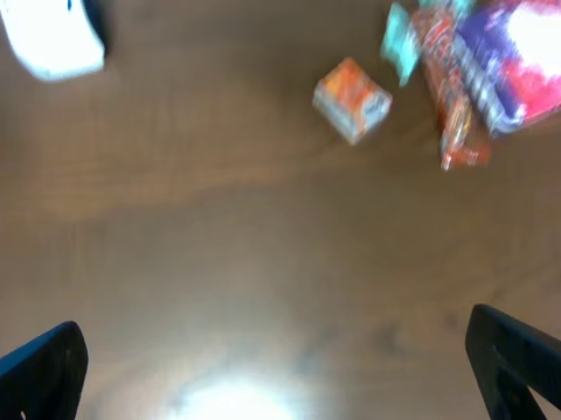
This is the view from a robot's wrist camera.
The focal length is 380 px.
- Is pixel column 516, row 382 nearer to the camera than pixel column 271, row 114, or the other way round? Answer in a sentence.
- In the depth comparison of pixel column 271, row 114 and pixel column 516, row 382, the closer one is pixel column 516, row 382.
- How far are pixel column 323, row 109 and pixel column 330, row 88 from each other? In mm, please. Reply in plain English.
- Straight-line distance, pixel column 323, row 109 to pixel column 330, row 88: 33 mm.
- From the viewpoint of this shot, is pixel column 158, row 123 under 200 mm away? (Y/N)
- N
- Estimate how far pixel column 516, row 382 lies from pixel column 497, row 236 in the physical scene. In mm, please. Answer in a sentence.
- The actual distance between pixel column 497, row 236 and pixel column 516, row 382 is close to 399 mm.
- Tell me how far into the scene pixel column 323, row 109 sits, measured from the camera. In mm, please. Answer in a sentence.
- The distance from the camera to pixel column 323, row 109 is 455 mm.
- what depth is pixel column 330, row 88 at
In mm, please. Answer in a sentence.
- Looking through the camera, pixel column 330, row 88 is about 426 mm away.
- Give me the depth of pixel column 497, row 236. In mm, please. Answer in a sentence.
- In this image, the depth of pixel column 497, row 236 is roughly 432 mm.
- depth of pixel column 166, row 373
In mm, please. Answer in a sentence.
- Relative to the camera, pixel column 166, row 373 sits at a depth of 410 mm.
